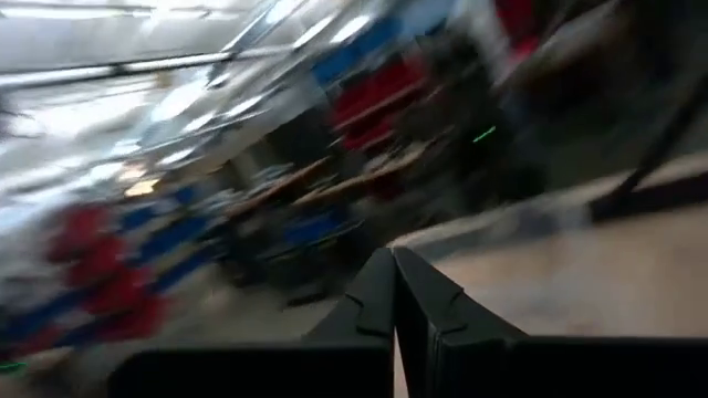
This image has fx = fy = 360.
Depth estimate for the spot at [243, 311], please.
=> It's roughly 11.7ft from the lens.
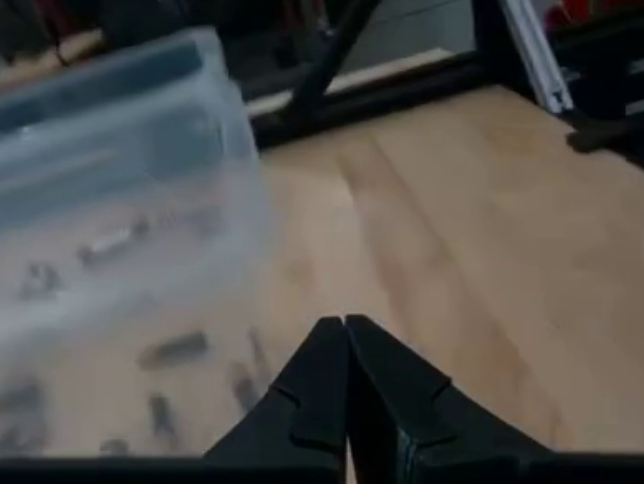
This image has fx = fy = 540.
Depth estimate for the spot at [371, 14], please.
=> It's roughly 1.7ft from the lens.
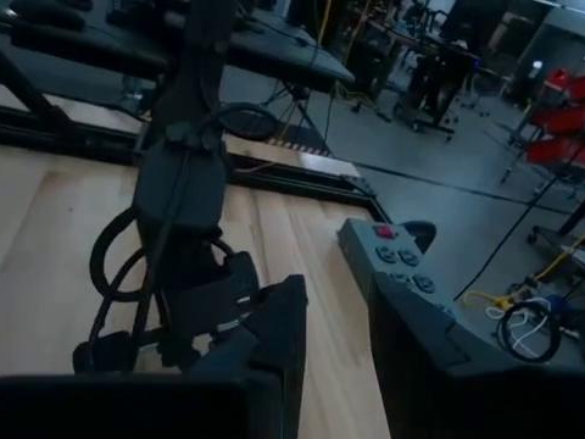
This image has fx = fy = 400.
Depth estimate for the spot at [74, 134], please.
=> It's roughly 1.8ft from the lens.
